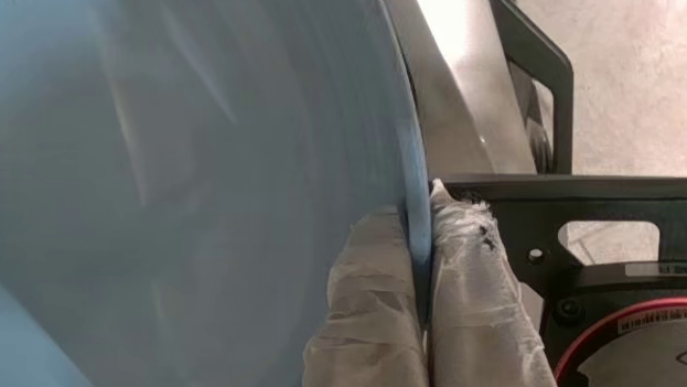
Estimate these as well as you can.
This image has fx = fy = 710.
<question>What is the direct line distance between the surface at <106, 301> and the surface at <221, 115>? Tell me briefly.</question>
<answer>2.6 inches</answer>
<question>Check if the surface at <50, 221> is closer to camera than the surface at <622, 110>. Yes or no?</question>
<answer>Yes</answer>
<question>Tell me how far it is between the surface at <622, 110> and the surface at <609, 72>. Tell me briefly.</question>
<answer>approx 2.0 inches</answer>
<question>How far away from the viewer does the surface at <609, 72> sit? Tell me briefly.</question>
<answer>33.1 inches or so.</answer>
